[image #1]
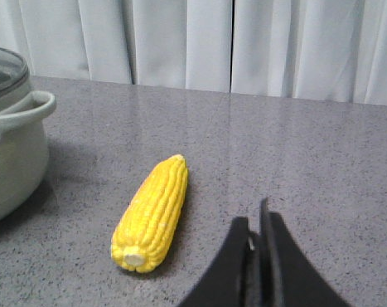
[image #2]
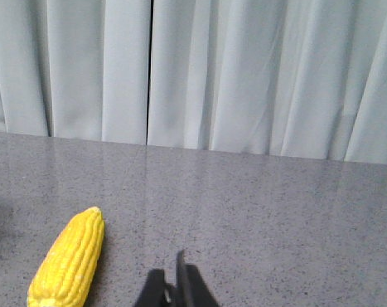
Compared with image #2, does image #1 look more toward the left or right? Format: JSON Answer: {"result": "left"}
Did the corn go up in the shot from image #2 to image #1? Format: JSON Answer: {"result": "yes"}
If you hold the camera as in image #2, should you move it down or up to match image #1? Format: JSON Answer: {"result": "down"}
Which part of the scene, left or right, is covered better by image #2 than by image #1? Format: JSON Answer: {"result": "right"}
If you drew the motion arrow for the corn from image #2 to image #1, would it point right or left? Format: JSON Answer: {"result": "right"}
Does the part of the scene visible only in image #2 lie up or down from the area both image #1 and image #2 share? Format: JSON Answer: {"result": "up"}
